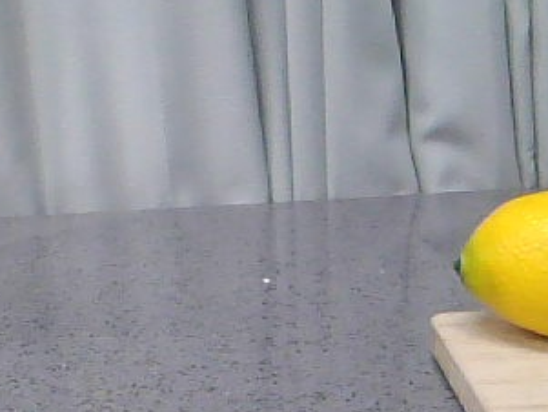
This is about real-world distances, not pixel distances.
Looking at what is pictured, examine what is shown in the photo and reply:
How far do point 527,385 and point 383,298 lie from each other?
0.16m

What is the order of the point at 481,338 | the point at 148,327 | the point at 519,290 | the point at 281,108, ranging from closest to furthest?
the point at 519,290
the point at 481,338
the point at 148,327
the point at 281,108

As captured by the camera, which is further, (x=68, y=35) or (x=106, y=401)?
(x=68, y=35)

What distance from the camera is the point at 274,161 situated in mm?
755

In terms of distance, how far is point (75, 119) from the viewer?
741 millimetres

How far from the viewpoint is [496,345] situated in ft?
1.31

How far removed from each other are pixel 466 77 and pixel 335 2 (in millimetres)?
122

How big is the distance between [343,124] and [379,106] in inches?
1.30

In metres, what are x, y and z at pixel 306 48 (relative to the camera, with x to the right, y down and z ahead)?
(0.025, -0.125, 0.721)

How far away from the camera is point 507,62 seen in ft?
2.41

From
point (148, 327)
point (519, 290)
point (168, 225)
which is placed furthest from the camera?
point (168, 225)

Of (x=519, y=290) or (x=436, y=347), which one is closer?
(x=519, y=290)

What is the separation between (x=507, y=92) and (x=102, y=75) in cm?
32.6

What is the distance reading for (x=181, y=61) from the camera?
2.361 feet

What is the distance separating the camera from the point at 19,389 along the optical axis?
0.42 meters

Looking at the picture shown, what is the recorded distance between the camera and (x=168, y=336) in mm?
473

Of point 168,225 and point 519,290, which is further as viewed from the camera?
point 168,225

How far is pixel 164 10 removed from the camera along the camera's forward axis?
707 mm

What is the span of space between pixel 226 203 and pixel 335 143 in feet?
0.34

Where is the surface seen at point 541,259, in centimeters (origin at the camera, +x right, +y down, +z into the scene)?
(10.9, 2.2, 37.9)

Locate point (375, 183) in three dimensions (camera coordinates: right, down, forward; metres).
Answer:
(0.084, -0.019, 0.754)

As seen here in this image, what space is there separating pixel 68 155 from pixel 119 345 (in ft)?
1.04

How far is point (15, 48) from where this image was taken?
28.44 inches
